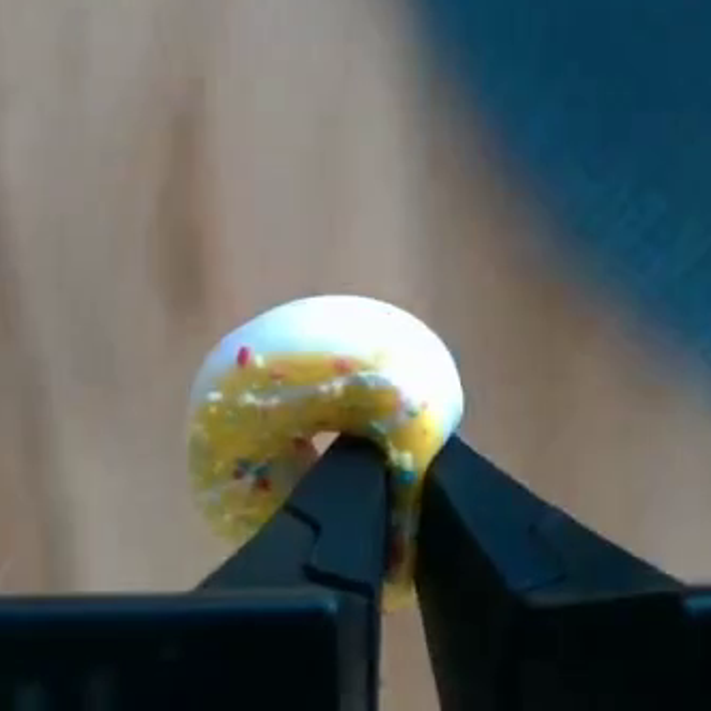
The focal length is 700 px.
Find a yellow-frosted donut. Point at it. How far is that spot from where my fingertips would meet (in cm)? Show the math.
Where the fingertips would meet: at (404, 446), depth ≈ 10.9 cm
Yellow-frosted donut: at (292, 412), depth ≈ 9.3 cm
Forward = object depth - fingertip depth = 9.3 - 10.9 = -1.6 cm
Right of the fingertips ≈ -1.6 cm
Down from the fingertips ≈ -0.7 cm
Total distance = sqrt(forward^2 + right^2 + down^2) = sqrt((-1.6)^2 + (-1.6)^2 + (-0.7)^2) = 2.4 cm
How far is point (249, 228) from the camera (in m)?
0.159
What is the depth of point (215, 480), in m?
0.100
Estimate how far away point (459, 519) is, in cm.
7.2
